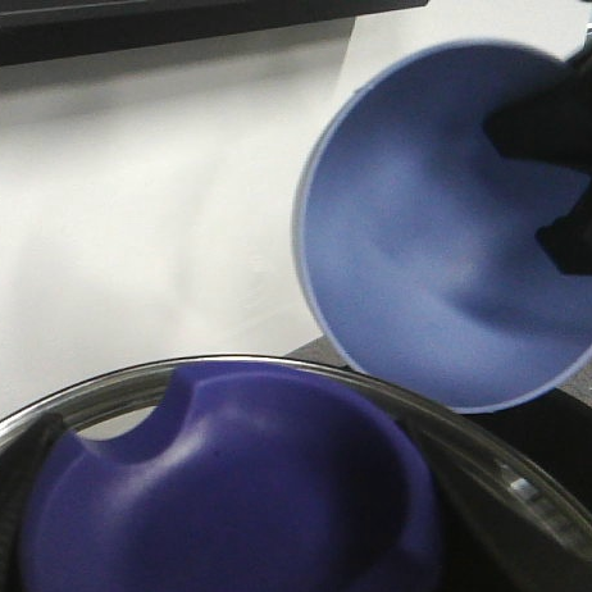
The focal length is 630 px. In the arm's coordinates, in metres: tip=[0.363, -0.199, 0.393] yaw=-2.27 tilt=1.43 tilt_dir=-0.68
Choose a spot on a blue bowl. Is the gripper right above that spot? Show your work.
Blue bowl: pixel (433, 287)
Going straight down, the gripper lands at: (225, 461)
Gap right in the image: about 0.101 m
Gap up in the image: about 0.192 m
Image right, in the arm's axes = (cos(yaw), sin(yaw)) = (cos(-2.27), sin(-2.27)) = (-0.644, -0.765)
Image up, in the arm's axes = (-sin(yaw), cos(yaw)) = (0.765, -0.644)
Move = gap right * image right + gap up * image up = 0.101 * (-0.644, -0.765) + 0.192 * (0.765, -0.644) = (0.082, -0.201) m
Goal = tip + move = (0.363, -0.199) + (0.082, -0.201) = (0.445, -0.400) m
Length of the move = sqrt(0.082^2 + (-0.201)^2) = 0.217 m
Lined up (within 0.02 m)? 0.217 >= 0.02, so no
